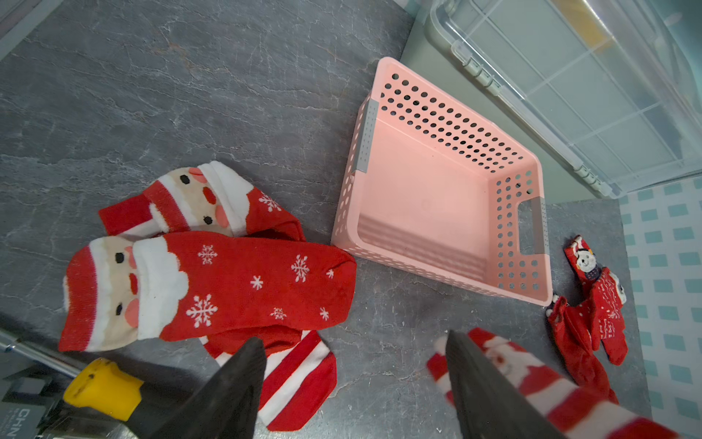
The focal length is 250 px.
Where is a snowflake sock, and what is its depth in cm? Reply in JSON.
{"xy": [203, 197], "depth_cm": 21.7}
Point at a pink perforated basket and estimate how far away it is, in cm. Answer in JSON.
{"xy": [440, 177], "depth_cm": 38.3}
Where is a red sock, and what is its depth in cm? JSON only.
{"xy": [569, 328], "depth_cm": 44.1}
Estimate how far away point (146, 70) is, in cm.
24.2
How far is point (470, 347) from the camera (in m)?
0.083
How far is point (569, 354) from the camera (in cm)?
41.5
